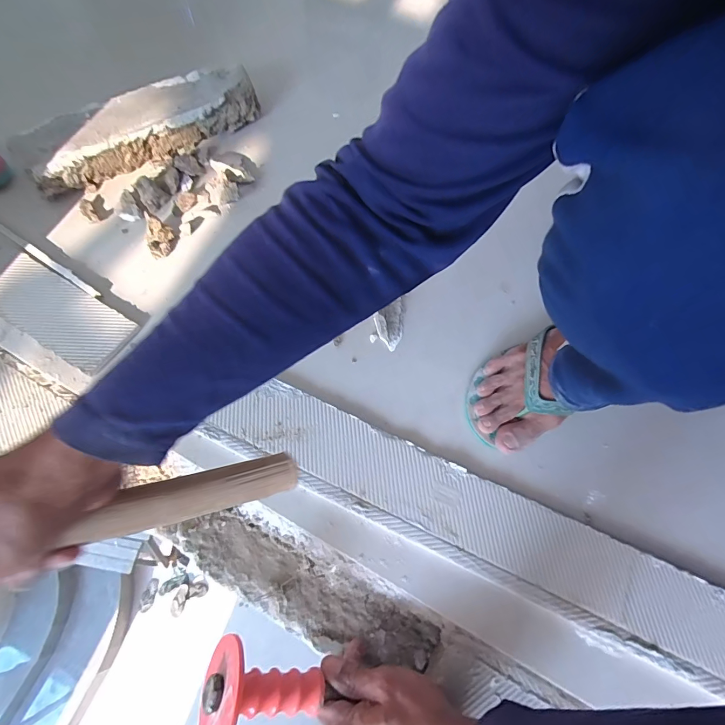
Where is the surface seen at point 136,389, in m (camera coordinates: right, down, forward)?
(-0.128, 0.015, 0.221)

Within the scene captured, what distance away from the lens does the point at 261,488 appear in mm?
291

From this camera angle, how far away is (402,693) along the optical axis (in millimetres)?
328

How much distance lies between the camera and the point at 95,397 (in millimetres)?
216

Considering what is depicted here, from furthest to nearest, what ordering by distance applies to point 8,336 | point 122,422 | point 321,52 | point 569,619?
point 321,52
point 8,336
point 569,619
point 122,422

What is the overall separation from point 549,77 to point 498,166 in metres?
0.04

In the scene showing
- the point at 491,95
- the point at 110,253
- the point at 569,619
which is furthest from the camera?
the point at 110,253

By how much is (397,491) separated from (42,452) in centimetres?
31.1

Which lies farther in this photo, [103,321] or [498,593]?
[103,321]

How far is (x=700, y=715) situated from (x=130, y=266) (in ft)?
2.28

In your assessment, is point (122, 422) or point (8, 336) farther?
point (8, 336)

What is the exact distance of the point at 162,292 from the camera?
525 mm

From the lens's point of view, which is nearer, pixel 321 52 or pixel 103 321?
pixel 103 321

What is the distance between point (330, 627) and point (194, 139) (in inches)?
28.37

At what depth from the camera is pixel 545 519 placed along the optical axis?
41.4 centimetres

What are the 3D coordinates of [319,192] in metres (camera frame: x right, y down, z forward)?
(-0.026, -0.102, 0.235)

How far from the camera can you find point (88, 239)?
552 millimetres

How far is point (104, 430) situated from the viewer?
0.22m

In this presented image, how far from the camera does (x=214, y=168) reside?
1.961ft

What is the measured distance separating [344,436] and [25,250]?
19.72 inches

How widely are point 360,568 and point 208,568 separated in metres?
0.19

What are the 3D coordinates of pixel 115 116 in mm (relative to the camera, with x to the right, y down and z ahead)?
(-354, -352, 557)

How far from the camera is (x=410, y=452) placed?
17.26 inches
